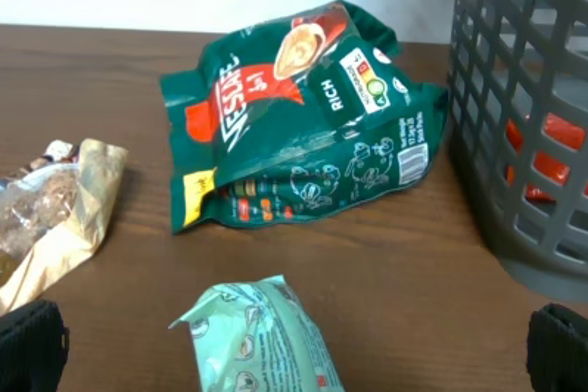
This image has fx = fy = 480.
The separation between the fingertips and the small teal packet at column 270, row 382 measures 0.122 m.
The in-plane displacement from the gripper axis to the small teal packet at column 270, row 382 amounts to 0.010 m left and 0.101 m down.
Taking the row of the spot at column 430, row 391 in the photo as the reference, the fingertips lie above it.
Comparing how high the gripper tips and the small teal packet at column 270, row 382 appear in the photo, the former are higher.
